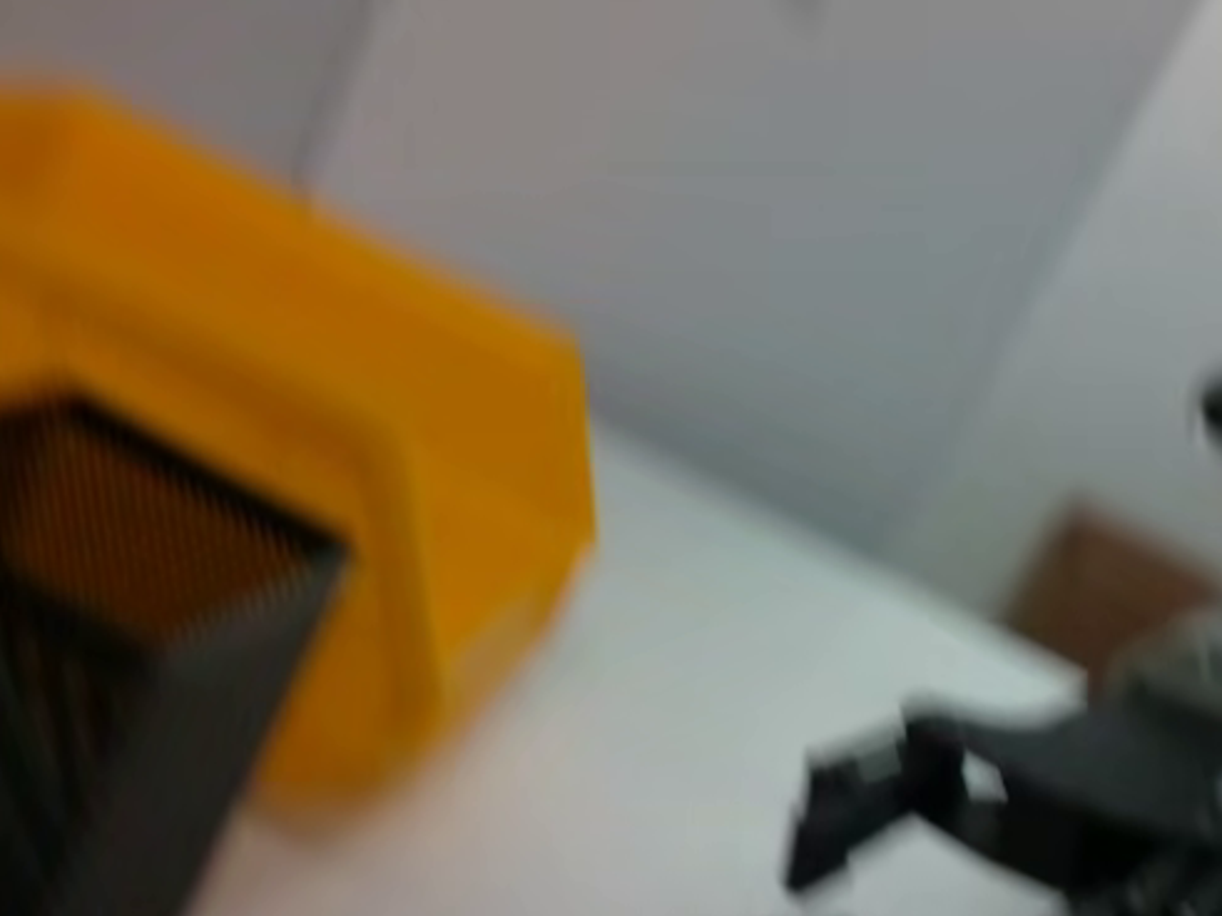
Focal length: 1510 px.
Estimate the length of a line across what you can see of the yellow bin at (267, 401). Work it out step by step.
Actual size ~ 22.4 cm
Edges: (62, 92), (499, 679)
Apparent size = sqrt((499 - 62)**2 + (679 - 92)**2) = 732 px
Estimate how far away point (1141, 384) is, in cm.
206.1
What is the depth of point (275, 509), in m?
0.311
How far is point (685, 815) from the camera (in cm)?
47.0
